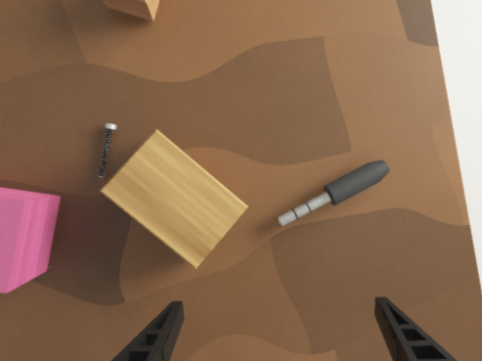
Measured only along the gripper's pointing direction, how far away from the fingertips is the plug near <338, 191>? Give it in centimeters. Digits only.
4.8
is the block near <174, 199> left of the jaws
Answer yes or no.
yes
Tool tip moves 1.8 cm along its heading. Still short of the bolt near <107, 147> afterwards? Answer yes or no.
yes
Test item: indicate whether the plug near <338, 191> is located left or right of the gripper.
right
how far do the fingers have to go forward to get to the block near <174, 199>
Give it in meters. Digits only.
0.021
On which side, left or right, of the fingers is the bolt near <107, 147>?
left
